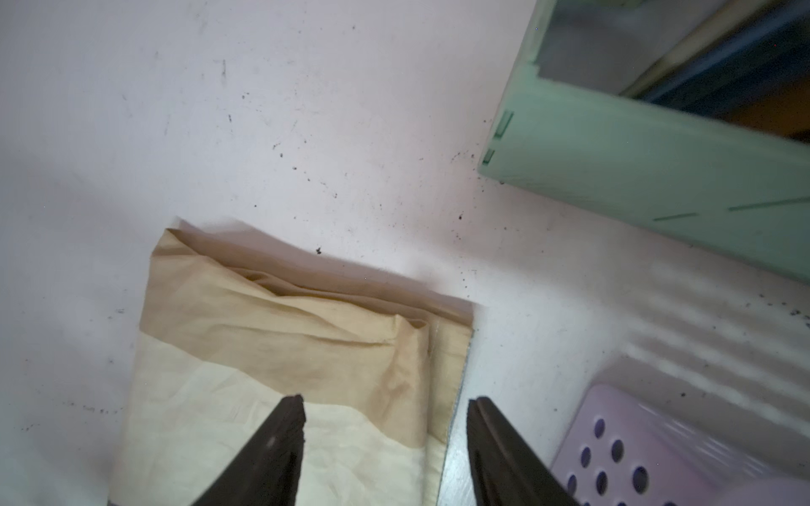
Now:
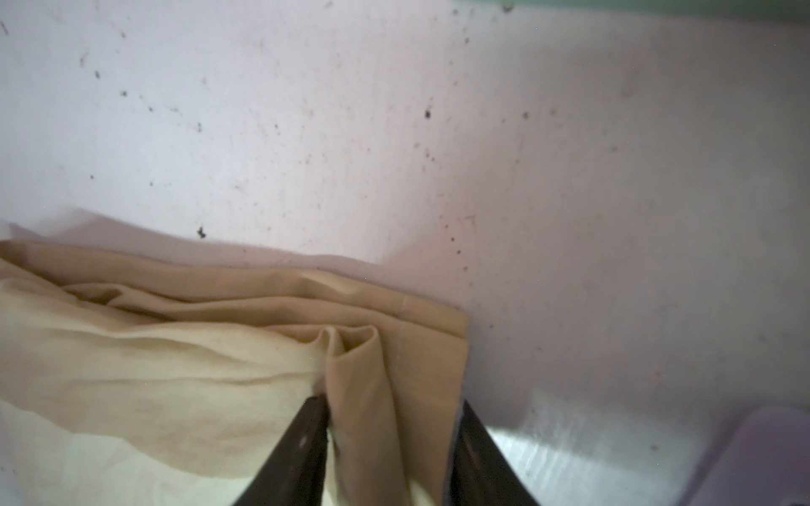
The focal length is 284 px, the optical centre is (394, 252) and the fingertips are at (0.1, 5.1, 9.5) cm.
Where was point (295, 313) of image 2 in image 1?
[377, 306]
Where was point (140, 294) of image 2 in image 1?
[279, 280]
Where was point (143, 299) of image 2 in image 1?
[282, 283]
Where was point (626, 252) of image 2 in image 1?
[545, 300]
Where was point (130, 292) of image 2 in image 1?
[273, 278]
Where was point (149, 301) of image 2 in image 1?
[287, 284]
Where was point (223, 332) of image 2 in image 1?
[337, 304]
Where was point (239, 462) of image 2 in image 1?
[318, 393]
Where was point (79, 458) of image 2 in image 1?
[197, 380]
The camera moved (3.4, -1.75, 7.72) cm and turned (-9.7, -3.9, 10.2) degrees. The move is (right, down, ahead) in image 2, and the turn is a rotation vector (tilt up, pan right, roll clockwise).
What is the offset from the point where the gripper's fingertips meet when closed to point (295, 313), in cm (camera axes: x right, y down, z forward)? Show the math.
Same point in image 1: (377, 306)
Lens distortion: small
With the camera's turn undone = (377, 306) rotated by (9.7, 3.9, -10.2) degrees = (402, 258)
Disparity in x = 402 − 295 = 107 px
Pixels from centre = 402 − 394 = 8 px
Depth = (focal length × move right − pixels from centre × move ahead) / disparity = (284 × 3.4 − 8 × 7.72) / 107 = (965.6 − 61.76) / 107 = 903.84 / 107 = 8.4 cm
Right of the camera = (x − centre x) × depth / focal length = (295 − 394) × 8.4 / 284 = -2.9 cm
Down from the camera = (y − centre y) × depth / focal length = (313 − 252) × 8.4 / 284 = 1.8 cm
Offset = (right, down, depth) − fingertips = (-2.9, 1.8, 8.4) − (0.1, 5.1, 9.5) = (-3.0, -3.3, -1.1) cm
Between the fingers? no
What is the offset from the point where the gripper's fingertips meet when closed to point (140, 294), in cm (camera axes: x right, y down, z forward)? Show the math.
Same point in image 1: (279, 280)
Lens distortion: small
With the camera's turn undone = (279, 280) rotated by (9.7, 3.9, -10.2) degrees = (304, 250)
Disparity in x = 304 − 140 = 164 px
Pixels from centre = 304 − 394 = -90 px
Depth = (focal length × move right − pixels from centre × move ahead) / disparity = (284 × 3.4 − (-90) × 7.72) / 164 = (965.6 − (-694.8)) / 164 = 1660.4 / 164 = 10.1 cm
Right of the camera = (x − centre x) × depth / focal length = (140 − 394) × 10.1 / 284 = -9.0 cm
Down from the camera = (y − centre y) × depth / focal length = (294 − 252) × 10.1 / 284 = 1.5 cm
Offset = (right, down, depth) − fingertips = (-9.0, 1.5, 10.1) − (0.1, 5.1, 9.5) = (-9.1, -3.6, 0.6) cm
Between the fingers? no
